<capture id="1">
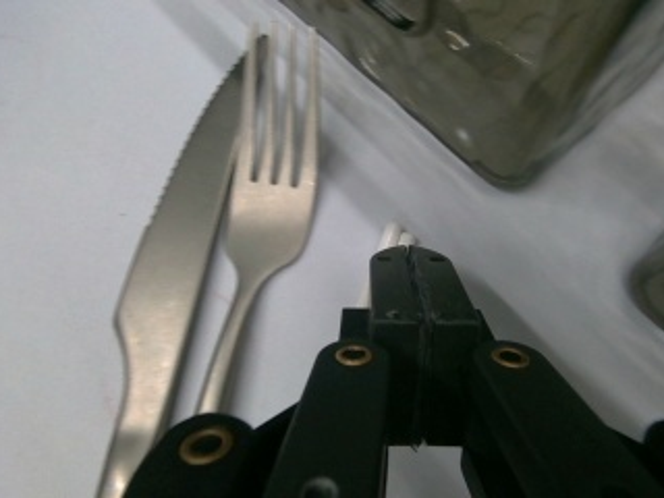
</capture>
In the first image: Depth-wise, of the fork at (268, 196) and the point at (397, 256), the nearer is the point at (397, 256).
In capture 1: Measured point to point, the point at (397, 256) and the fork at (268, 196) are 5 centimeters apart.
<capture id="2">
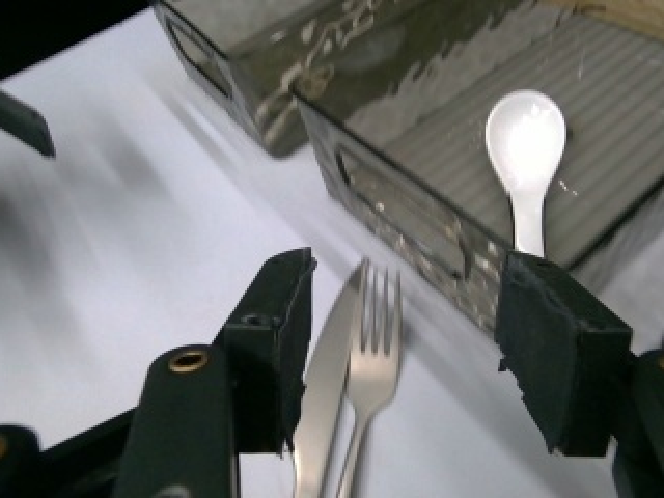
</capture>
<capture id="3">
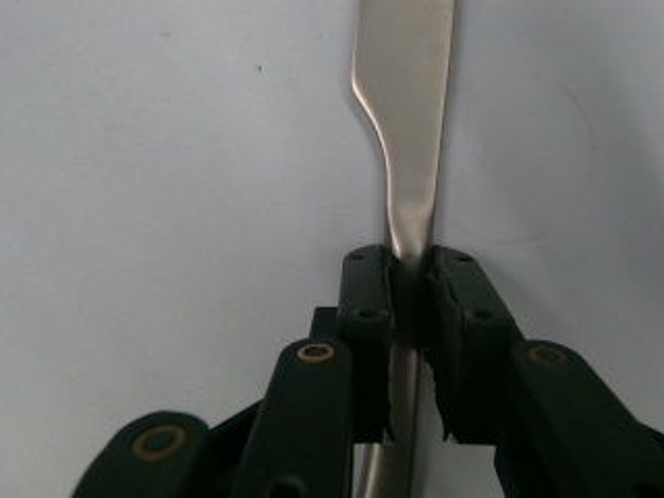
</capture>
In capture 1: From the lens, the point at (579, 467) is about 5 centimeters away.
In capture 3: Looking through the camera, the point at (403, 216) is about 9 centimeters away.
